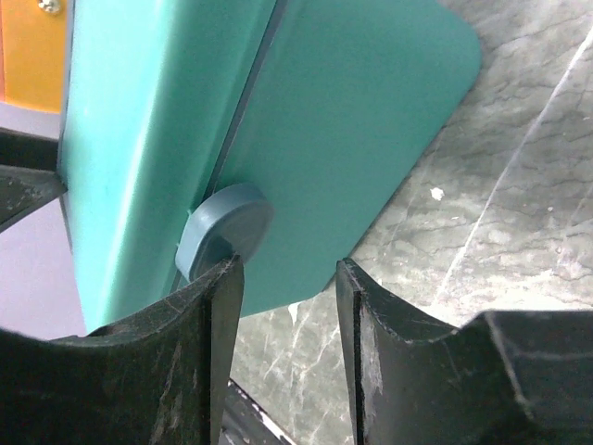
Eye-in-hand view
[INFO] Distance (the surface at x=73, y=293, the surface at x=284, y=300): 60.1 centimeters
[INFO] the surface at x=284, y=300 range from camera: 23.8 centimeters
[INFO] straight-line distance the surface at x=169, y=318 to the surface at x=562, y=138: 17.0 centimeters
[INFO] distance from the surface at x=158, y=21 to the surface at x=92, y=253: 11.8 centimeters
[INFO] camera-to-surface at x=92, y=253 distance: 17.0 centimeters
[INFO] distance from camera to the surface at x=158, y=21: 9.5 centimeters
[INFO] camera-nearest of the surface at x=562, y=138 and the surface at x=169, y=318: The surface at x=169, y=318
